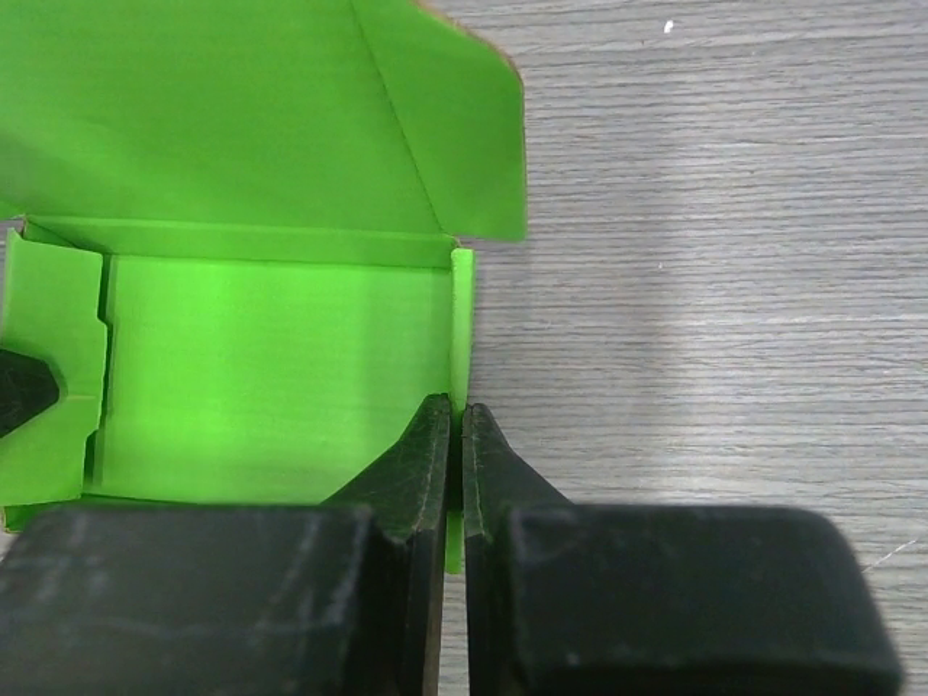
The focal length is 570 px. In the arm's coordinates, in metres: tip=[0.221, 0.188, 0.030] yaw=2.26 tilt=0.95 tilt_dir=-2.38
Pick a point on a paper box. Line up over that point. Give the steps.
Paper box: at (247, 181)
Going straight down, the gripper lands at: (455, 415)
Offset right in the picture ≈ -0.044 m
Offset up in the picture ≈ 0.053 m
Picture right, in the arm's axes = (cos(yaw), sin(yaw)) = (cos(2.26), sin(2.26)) = (-0.636, 0.772)
Picture up, in the arm's axes = (-sin(yaw), cos(yaw)) = (-0.772, -0.636)
Move = offset right * picture right + offset up * picture up = -0.044 * (-0.636, 0.772) + 0.053 * (-0.772, -0.636) = (-0.013, -0.068) m
New position = tip + move = (0.221, 0.188) + (-0.013, -0.068) = (0.208, 0.120) m
Distance to move = sqrt((-0.013)^2 + (-0.068)^2) = 0.069 m
Lined up to begin with (within 0.02 m)? 0.069 >= 0.02, so no
